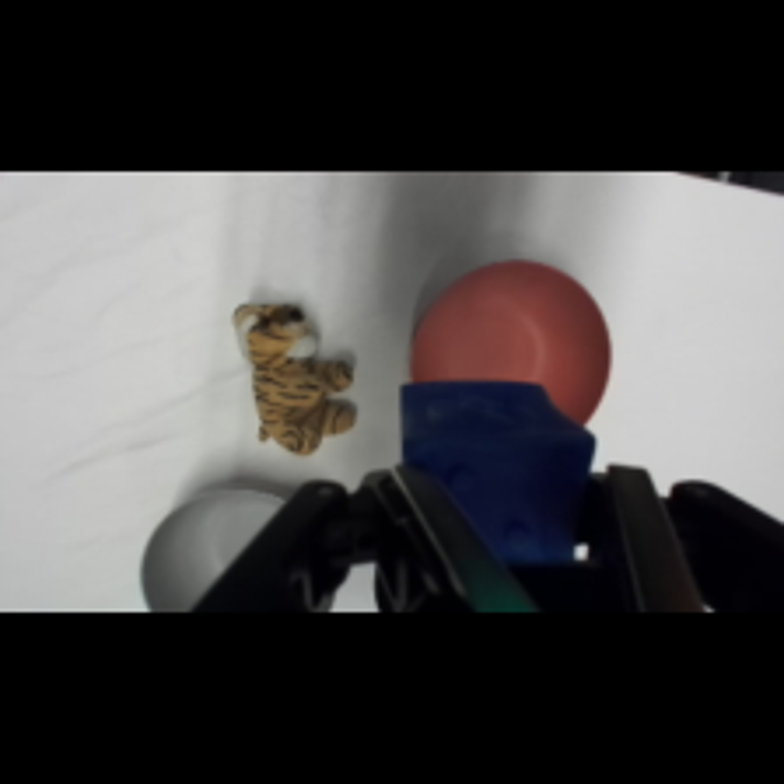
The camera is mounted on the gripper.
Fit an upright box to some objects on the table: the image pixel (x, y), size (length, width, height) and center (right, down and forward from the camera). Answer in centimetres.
1. tiger plush toy: [292, 390]; [13.1, 8.4, 8.3]; [-8.2, -1.6, 37.7] cm
2. red bowl: [505, 320]; [17.4, 12.0, 5.6]; [11.2, -5.3, 39.7] cm

